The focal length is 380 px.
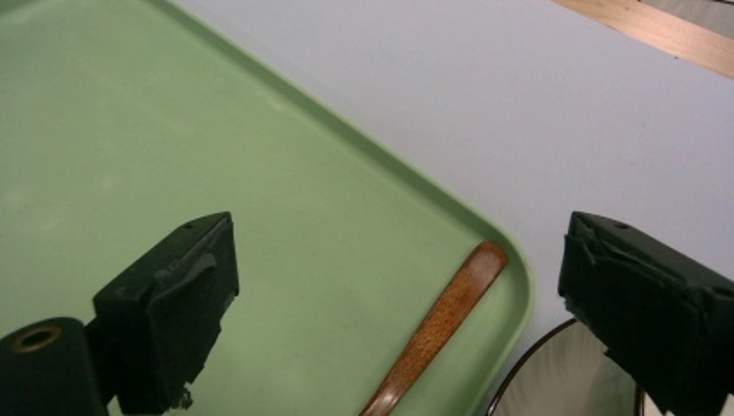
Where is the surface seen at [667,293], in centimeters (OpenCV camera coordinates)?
(5.2, 1.5, 6.5)

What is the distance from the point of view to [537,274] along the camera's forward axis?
0.189 m

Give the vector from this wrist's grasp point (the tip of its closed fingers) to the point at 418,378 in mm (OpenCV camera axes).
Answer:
(13, 65, 46)

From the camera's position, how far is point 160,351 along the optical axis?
0.061m

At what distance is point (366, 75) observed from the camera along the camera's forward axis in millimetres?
252

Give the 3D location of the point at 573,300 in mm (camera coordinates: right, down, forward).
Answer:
(49, 22, 89)

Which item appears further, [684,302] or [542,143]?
[542,143]

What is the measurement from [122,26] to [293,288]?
8.92 inches

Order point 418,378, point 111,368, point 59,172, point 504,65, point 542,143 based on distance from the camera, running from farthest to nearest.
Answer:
point 504,65 → point 542,143 → point 59,172 → point 418,378 → point 111,368

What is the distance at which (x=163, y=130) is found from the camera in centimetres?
21.5

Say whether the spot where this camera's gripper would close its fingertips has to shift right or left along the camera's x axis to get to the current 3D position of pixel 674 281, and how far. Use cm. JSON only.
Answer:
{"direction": "right", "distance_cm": 4.4}

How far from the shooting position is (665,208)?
0.702 feet

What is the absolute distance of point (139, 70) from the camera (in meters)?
0.237

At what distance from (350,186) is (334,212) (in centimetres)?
1.8

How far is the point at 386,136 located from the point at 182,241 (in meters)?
0.167

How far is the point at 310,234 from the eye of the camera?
7.43 inches

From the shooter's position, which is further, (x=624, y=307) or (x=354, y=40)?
(x=354, y=40)

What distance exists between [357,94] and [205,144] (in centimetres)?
9.8

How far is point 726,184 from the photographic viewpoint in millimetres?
225

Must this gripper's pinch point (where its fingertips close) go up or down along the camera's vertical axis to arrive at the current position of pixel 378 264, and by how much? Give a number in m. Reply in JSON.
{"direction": "down", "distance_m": 0.021}

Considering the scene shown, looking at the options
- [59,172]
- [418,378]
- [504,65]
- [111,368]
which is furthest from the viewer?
[504,65]

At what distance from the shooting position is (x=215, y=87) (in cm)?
23.4

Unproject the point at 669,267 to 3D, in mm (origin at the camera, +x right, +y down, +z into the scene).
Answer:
(54, 11, 67)

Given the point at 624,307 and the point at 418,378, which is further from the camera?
the point at 418,378

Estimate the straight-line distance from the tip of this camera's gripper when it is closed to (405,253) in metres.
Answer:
0.077

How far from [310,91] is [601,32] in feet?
0.772

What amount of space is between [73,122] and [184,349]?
0.698ft
